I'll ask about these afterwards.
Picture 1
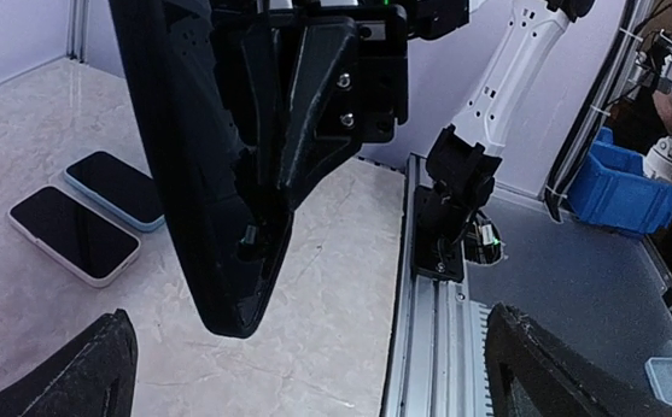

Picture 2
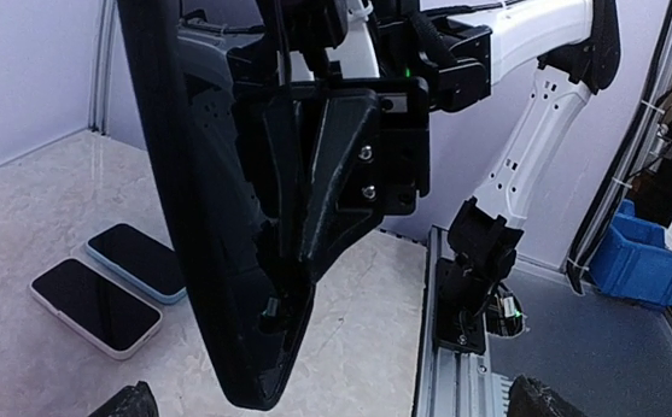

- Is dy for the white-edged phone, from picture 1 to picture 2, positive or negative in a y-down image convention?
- Positive
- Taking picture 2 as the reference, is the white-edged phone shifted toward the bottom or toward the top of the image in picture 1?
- Toward the top
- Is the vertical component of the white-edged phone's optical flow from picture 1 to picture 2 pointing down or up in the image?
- Down
